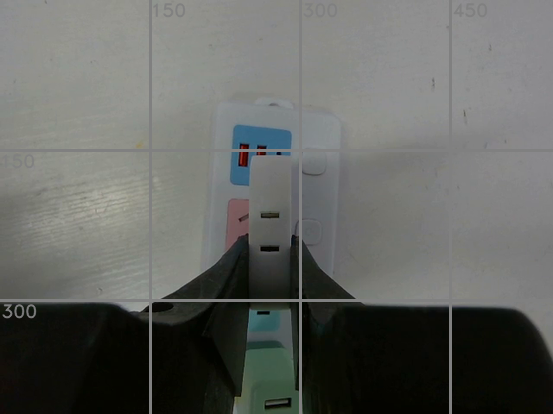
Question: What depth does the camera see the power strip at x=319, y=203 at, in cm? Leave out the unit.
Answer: 19.9

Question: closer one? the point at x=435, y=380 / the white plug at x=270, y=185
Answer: point at x=435, y=380

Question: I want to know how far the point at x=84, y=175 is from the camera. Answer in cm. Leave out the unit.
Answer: 19.8

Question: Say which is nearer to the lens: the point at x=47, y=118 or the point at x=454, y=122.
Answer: point at x=47, y=118

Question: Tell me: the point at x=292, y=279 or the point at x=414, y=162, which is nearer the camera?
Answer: point at x=292, y=279

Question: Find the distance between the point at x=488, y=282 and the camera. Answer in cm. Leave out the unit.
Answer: 26.7

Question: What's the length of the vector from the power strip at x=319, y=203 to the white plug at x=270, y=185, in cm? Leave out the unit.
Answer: 7.5

